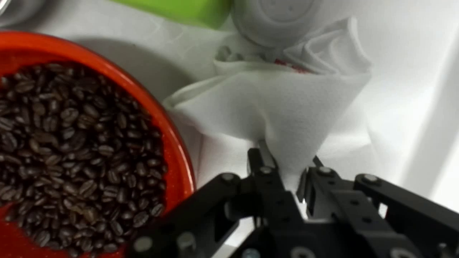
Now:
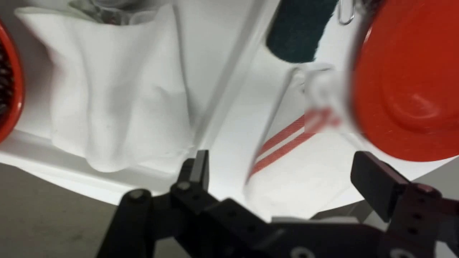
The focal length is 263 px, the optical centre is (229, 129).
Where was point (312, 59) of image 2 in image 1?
out of view
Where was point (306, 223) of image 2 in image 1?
on the gripper
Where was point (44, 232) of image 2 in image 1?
out of view
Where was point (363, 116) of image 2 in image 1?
out of view
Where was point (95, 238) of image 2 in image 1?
out of view
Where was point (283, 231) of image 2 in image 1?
on the gripper
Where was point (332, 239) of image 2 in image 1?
on the gripper
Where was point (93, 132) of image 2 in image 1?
hidden
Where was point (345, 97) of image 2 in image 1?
out of view
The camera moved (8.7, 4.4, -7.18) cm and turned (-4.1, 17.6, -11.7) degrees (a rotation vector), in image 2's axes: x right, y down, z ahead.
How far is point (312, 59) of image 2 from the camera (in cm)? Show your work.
In image 1: out of view, so can't triangulate
Depth by eye: about 26.9 cm
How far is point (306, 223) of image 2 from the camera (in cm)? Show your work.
In image 1: it moves with the camera, so can't triangulate
Depth by eye: about 9.7 cm
